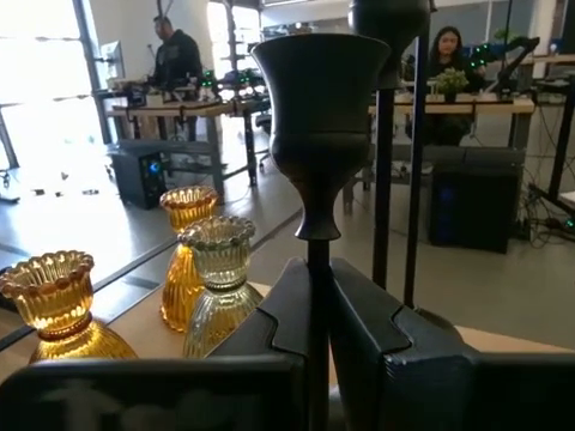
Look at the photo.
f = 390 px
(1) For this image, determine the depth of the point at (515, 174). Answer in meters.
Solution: 2.2 m
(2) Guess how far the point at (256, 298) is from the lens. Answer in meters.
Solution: 0.2 m
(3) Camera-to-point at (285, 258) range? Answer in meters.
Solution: 2.5 m
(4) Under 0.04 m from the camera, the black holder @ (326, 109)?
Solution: no
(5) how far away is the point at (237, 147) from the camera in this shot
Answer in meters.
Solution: 4.1 m
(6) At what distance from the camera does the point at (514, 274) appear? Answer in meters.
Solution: 2.2 m
